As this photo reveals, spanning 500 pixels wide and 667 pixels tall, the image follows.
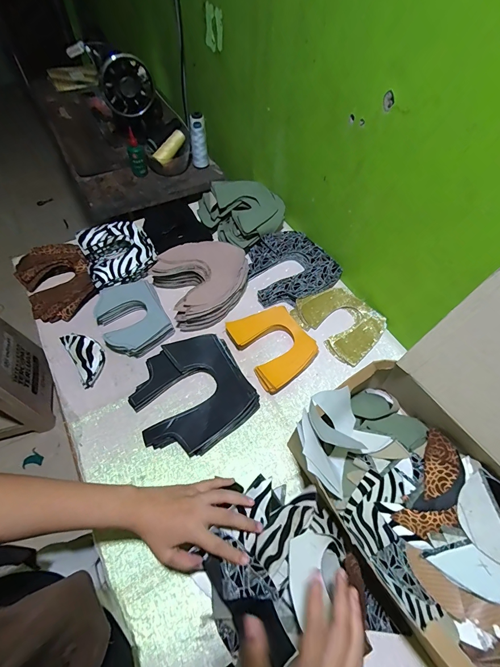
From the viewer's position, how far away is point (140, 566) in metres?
0.436

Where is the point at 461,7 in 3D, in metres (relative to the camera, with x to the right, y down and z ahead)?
(0.230, -0.355, 0.356)

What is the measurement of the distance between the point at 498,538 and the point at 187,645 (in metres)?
0.404

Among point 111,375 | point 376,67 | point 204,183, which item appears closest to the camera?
point 376,67

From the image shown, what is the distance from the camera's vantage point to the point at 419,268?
21.17 inches

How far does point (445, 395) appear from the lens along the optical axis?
449 millimetres

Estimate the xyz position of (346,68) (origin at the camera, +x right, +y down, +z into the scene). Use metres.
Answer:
(0.150, -0.412, 0.507)

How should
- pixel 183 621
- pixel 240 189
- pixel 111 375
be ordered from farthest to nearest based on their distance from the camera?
pixel 240 189
pixel 111 375
pixel 183 621

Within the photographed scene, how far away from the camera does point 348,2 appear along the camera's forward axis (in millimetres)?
464

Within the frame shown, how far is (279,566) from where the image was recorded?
37.3 cm

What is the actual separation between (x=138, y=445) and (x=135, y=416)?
50 millimetres

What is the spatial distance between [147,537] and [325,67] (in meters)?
0.738

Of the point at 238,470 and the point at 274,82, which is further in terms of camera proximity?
the point at 274,82

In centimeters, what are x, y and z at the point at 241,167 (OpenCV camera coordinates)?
(-2.5, -47.1, 92.9)

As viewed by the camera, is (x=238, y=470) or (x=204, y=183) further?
(x=204, y=183)

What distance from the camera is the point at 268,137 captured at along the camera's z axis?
29.08 inches

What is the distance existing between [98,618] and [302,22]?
0.843 metres

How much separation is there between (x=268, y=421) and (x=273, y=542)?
18.9 centimetres

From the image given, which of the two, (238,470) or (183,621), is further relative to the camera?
(238,470)

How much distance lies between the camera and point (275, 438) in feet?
1.756

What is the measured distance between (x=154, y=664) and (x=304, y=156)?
32.46 inches

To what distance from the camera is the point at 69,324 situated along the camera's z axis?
648 mm

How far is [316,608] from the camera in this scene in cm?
28.1
